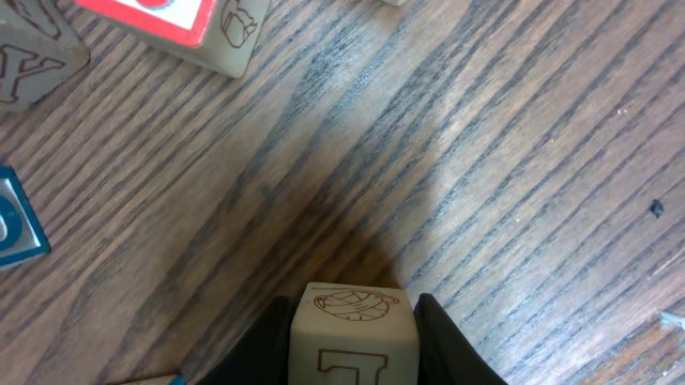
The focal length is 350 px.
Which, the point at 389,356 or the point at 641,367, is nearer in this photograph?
the point at 389,356

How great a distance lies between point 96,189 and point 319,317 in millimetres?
81

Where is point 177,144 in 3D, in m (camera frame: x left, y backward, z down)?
(0.051, -0.106, -0.015)

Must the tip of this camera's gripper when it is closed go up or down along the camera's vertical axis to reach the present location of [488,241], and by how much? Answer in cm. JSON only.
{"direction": "up", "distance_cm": 1.9}

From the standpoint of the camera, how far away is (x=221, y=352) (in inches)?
4.44

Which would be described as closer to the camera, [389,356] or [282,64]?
[389,356]

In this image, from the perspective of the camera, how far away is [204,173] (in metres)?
0.106

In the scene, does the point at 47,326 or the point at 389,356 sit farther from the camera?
the point at 47,326

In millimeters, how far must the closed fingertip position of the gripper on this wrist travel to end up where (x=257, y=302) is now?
31

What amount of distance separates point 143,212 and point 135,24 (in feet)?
0.190

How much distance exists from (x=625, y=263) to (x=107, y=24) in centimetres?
17.3

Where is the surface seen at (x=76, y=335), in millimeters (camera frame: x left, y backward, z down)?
(88, -113, 47)

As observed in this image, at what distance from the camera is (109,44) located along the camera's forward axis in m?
0.102

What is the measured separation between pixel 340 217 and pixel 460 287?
4.4 cm

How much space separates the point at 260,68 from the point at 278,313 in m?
0.069

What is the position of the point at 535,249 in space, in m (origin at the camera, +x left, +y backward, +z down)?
(-0.059, -0.107, 0.017)

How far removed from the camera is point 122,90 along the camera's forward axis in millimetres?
104

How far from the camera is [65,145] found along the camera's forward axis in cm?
10.6

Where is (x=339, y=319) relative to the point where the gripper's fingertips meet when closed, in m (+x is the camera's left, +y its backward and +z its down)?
(0.000, 0.013, -0.004)

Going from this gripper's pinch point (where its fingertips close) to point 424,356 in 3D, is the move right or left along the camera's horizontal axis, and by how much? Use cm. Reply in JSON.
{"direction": "right", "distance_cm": 1.8}

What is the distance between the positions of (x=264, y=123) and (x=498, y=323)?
0.315ft

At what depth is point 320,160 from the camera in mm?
105

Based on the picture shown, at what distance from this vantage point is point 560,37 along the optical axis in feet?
0.328

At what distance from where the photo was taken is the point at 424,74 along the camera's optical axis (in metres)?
0.102

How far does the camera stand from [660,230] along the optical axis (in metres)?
0.106
